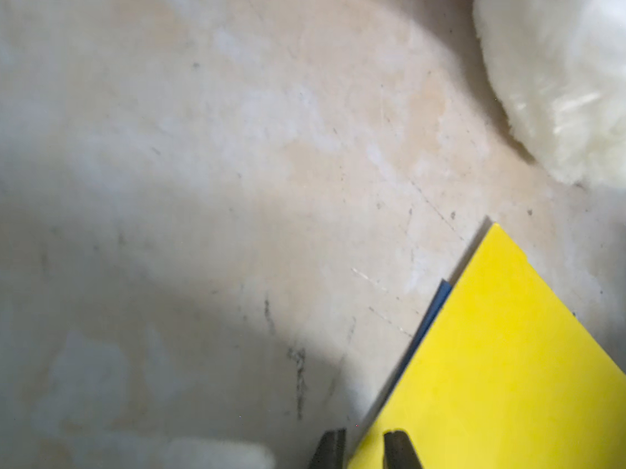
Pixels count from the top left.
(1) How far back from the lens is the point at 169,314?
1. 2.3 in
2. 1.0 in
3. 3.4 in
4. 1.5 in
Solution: 3
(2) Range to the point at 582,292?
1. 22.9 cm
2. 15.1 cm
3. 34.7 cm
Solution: 2
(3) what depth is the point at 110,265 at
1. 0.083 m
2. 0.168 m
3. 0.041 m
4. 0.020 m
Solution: 1
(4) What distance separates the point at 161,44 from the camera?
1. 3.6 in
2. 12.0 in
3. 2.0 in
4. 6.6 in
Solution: 1
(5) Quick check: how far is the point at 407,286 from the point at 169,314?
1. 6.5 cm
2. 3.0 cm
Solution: 1
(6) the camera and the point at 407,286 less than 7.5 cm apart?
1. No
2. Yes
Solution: 1
